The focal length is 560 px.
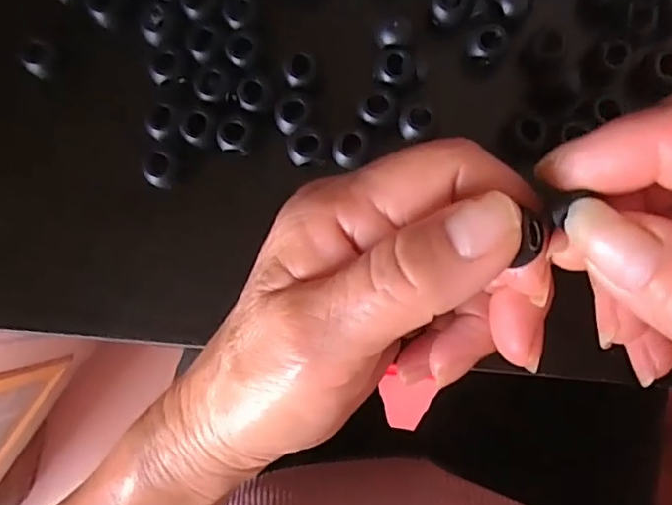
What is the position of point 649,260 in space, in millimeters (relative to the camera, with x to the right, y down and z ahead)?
(69, 2, 120)

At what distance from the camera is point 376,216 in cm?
14.3

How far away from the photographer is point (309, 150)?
0.207m

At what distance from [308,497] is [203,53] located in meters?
0.237

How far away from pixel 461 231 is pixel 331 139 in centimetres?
9.5

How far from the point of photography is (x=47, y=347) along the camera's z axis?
2.416ft

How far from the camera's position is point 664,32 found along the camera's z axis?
20.1 centimetres

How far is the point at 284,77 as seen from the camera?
0.212 metres

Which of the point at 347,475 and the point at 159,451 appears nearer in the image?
the point at 159,451

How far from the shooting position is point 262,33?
216mm

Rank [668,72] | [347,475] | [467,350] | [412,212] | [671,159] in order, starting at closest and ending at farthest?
[671,159]
[412,212]
[467,350]
[668,72]
[347,475]

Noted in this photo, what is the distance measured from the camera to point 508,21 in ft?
0.683

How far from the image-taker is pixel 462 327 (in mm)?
169

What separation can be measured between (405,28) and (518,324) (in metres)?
0.118

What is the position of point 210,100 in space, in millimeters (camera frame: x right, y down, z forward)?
(-47, -57, 214)

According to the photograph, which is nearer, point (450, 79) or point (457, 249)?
point (457, 249)

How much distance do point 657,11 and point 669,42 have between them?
0.039 ft

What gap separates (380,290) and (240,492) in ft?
0.853

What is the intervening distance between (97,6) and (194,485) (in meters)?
0.177

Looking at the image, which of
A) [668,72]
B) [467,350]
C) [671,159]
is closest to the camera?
[671,159]

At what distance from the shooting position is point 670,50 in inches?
7.92

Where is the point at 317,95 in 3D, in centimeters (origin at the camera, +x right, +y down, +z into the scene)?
(-0.7, -5.9, 21.3)

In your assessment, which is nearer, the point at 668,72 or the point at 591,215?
the point at 591,215
